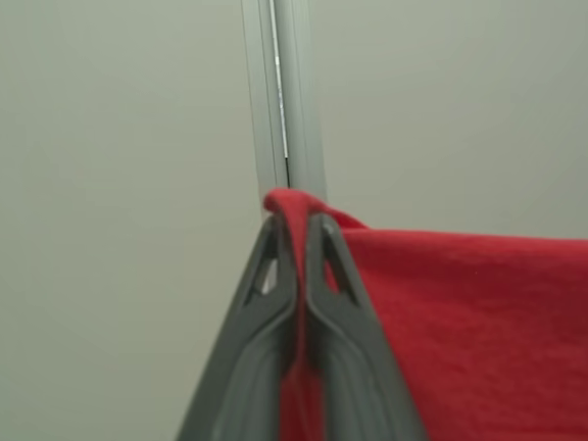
> Tell me how far into the scene point (148, 19) sits, measured from the camera. (in m) Just the number.
0.517
> Say the depth of point (464, 97). (in m) Just the number.
0.574
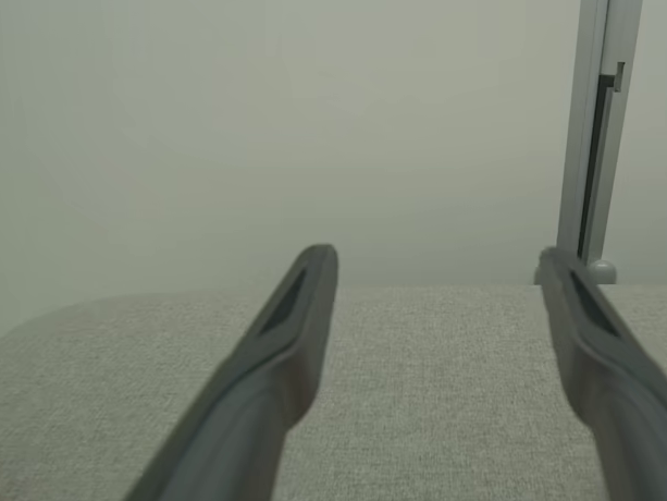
> Tell me how far into the scene point (365, 500) sits, measured from the camera. (in m) Just the number.
0.254
> Say the depth of point (235, 469). (in m) Just the number.
0.069
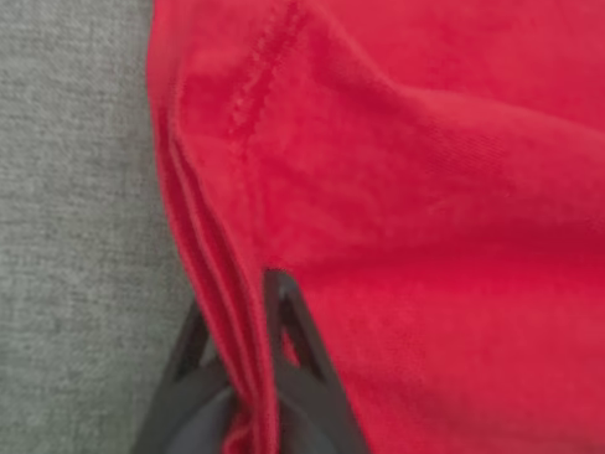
> Tell me how far into the scene point (44, 387) sits, measured from the camera. (in m) Just the number.
0.105
> Say the depth of point (263, 170). (in m) Just the number.
0.114
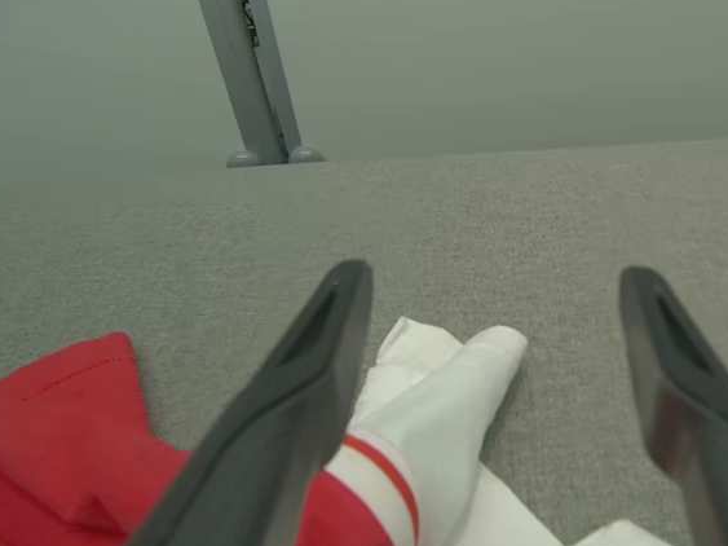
> Tell me how far into the scene point (70, 541) sits, measured from the camera. (in m) Just the number.
0.203
> Say the depth of point (133, 234). (in m) Just the number.
0.375
